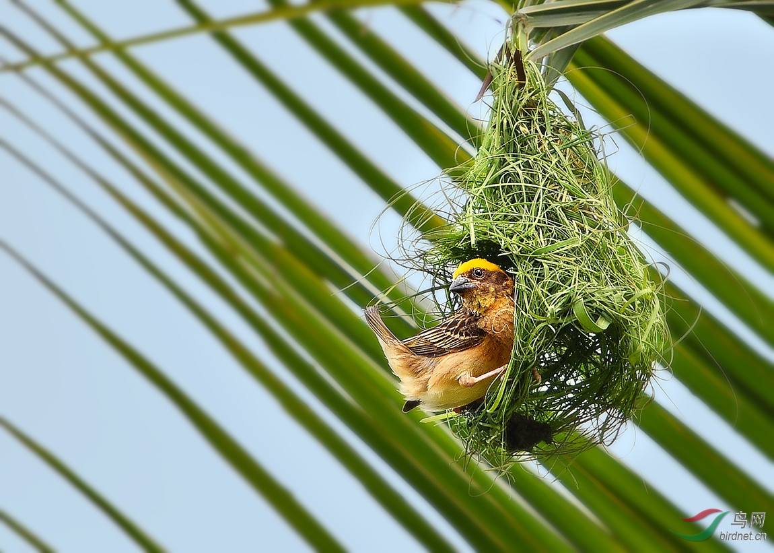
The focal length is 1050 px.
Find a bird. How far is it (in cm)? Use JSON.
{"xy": [455, 342], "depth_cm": 57.9}
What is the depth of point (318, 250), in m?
0.713
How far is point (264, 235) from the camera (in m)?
0.715
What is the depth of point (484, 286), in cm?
56.8
